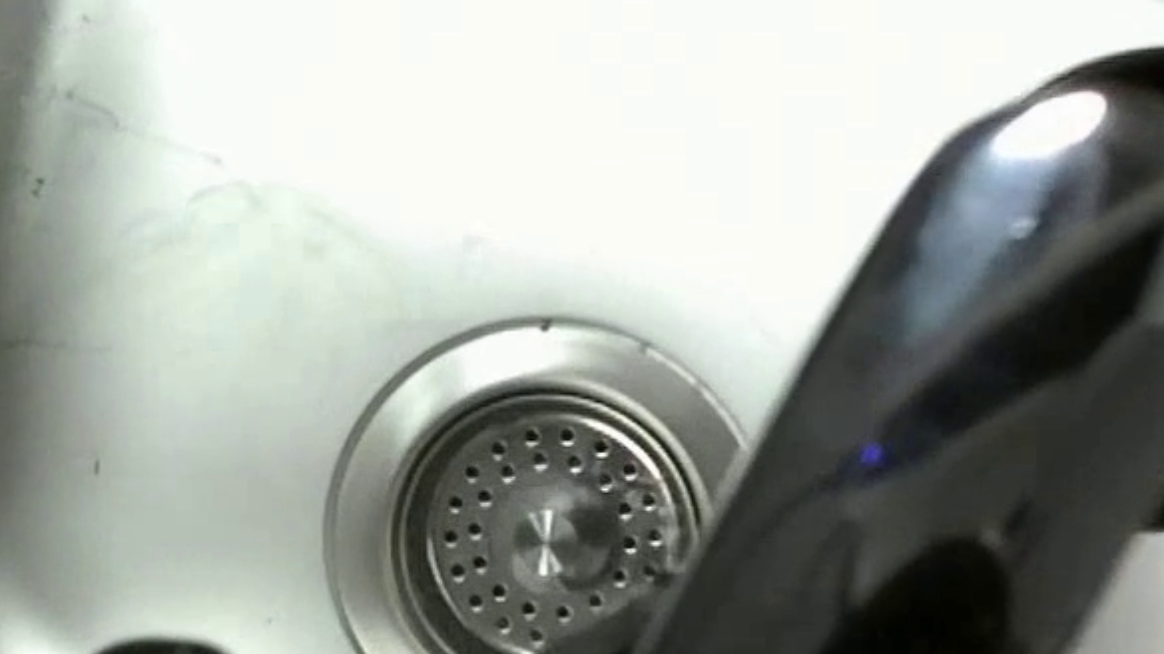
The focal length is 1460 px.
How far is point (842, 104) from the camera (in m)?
0.371
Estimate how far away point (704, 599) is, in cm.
14.1
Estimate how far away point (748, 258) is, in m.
0.378
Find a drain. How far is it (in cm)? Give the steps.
Location: (521, 497)
Endpoints: (333, 580), (704, 390)
Apparent size = sqrt((704 - 333)^2 + (580 - 390)^2) = 417 px
Physical size ≈ 11.2 cm
Distance from the camera = focal length * physical size / apparent size = 1460 * 11.2 / 417 = 39.2 cm
